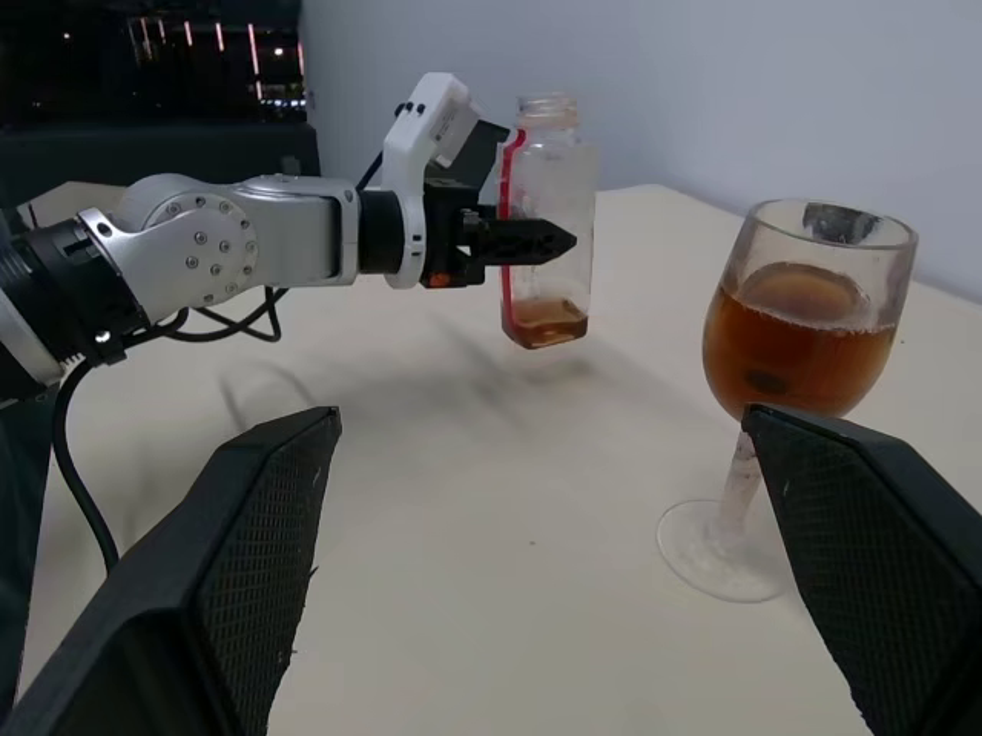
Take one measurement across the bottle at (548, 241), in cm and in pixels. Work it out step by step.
Physical size ≈ 15.7 cm
Edge pixels: (548, 95), (548, 345)
Apparent size = 345 - 95 = 250 px
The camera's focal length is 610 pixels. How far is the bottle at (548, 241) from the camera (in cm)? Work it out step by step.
Distance = focal length * physical size / apparent size = 610 * 15.7 / 250 = 38.3 cm
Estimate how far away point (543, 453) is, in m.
0.355
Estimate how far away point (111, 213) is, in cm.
26.3
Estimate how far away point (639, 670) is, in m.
0.241
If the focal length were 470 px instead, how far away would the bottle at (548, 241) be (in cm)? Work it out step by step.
Distance = focal length * physical size / apparent size = 470 * 15.7 / 250 = 29.5 cm
